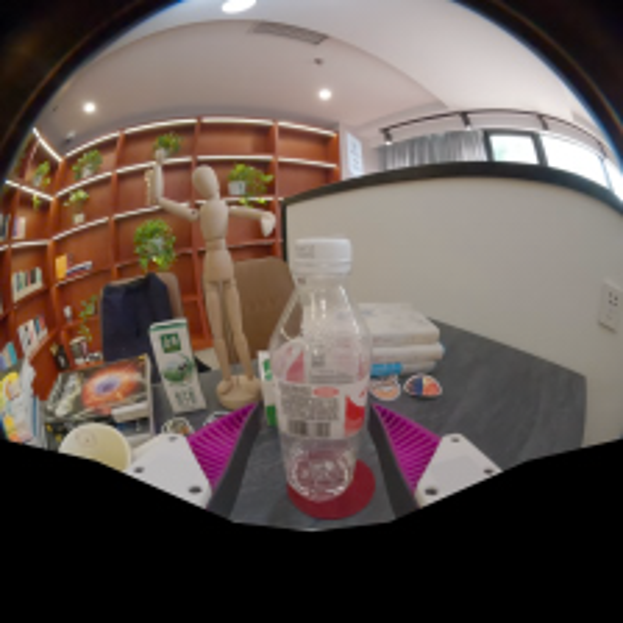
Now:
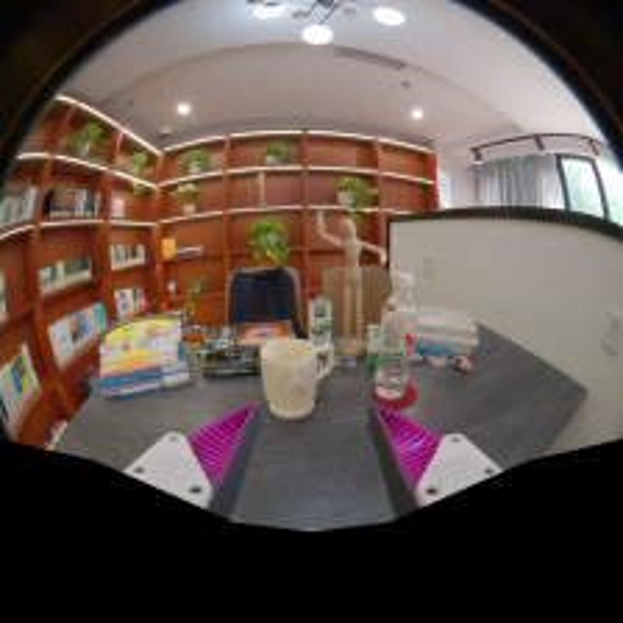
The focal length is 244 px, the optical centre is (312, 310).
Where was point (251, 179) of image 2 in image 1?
[140, 177]
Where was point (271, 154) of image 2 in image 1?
[161, 147]
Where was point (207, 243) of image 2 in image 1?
[96, 256]
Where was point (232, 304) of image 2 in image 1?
[105, 329]
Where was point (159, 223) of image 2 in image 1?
[53, 240]
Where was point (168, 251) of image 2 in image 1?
[61, 271]
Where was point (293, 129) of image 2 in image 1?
[187, 118]
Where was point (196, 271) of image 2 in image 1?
[87, 290]
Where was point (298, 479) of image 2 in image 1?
out of view
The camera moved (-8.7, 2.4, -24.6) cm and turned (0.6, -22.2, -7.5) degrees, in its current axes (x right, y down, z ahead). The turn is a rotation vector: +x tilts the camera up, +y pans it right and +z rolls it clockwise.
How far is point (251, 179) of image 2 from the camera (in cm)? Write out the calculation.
In image 1: (140, 177)
Lens distortion: too large to triangulate
Estimated depth ≈ 226.2 cm
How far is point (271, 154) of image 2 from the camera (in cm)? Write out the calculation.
In image 1: (161, 147)
Lens distortion: too large to triangulate
Estimated depth ≈ 207.9 cm
